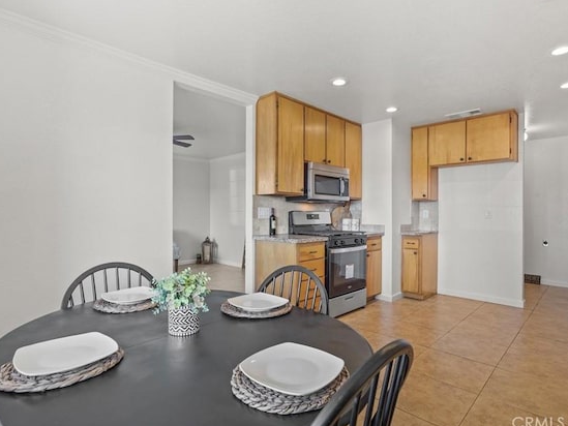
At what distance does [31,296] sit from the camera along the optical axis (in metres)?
2.16

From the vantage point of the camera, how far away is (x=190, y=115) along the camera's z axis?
4421 millimetres

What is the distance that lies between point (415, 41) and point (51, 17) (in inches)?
94.7

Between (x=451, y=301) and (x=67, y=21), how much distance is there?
15.9 ft

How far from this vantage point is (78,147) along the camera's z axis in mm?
2342

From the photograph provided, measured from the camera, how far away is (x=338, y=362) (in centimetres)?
96

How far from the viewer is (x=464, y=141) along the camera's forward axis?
424cm

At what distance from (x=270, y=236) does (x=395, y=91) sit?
1992 millimetres

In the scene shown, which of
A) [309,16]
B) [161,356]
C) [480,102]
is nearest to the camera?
[161,356]

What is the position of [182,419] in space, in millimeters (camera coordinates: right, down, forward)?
(-226, 460, 745)

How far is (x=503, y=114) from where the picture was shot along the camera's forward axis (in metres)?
3.91

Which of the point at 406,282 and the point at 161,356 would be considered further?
the point at 406,282

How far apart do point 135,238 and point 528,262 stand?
593 cm

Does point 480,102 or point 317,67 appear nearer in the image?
point 317,67

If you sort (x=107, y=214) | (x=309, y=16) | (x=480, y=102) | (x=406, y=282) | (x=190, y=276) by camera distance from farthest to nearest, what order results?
(x=406, y=282) → (x=480, y=102) → (x=107, y=214) → (x=309, y=16) → (x=190, y=276)

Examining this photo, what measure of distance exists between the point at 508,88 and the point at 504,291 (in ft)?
8.21

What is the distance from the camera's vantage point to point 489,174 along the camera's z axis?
4.40m

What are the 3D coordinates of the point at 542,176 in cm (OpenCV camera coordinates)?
(413, -59, 529)

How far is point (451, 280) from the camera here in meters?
4.69

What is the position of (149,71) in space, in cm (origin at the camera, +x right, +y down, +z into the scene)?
(-109, -114, 269)

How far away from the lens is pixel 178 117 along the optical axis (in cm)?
451

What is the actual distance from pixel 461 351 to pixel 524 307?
191 cm
